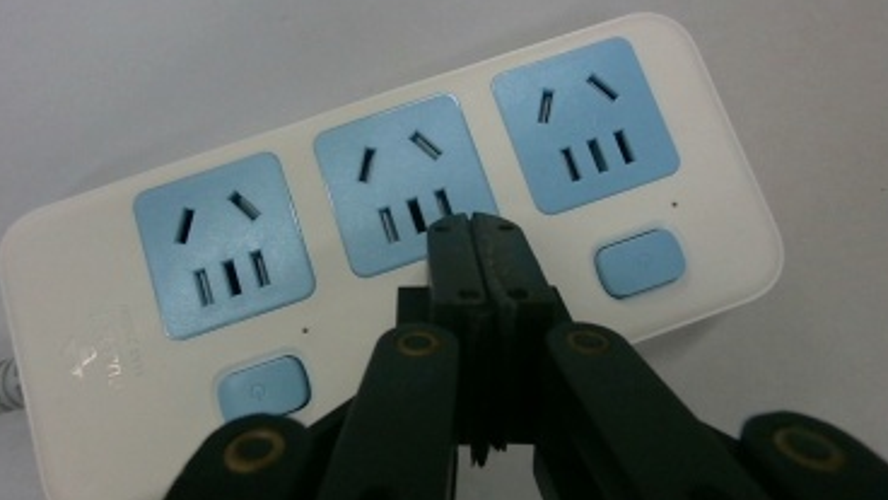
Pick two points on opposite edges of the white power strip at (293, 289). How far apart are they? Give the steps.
True size ≈ 16.4 cm
Opposite edges: (25, 382), (734, 139)
Size in pixels = sqrt((734 - 25)^2 + (382 - 139)^2) = 749 px
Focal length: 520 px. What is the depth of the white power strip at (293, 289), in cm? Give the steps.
Distance from the camera = focal length * true size / size in pixels = 520 * 16.4 / 749 = 11.4 cm
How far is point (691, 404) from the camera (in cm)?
13.4
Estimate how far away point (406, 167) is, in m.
0.116
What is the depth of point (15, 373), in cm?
11.8
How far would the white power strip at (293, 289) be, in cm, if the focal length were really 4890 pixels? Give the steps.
Distance from the camera = focal length * true size / size in pixels = 4890 * 16.4 / 749 = 107.1 cm
